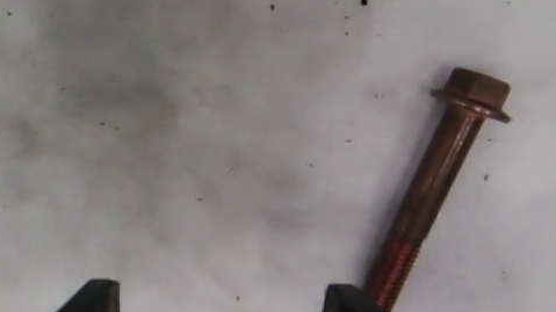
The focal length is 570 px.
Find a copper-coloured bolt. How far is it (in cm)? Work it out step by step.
Location: (437, 183)
Opposite edges: (368, 270), (488, 77)
Span in pixels = sqrt((488 - 368)^2 + (270 - 77)^2) = 227 px
Actual span ≈ 6.1 cm
Distance = focal length * actual span / span in pixels = 570 * 6.1 / 227 = 15.3 cm
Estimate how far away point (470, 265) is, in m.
0.162
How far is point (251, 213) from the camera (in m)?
0.166
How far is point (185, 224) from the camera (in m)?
0.168
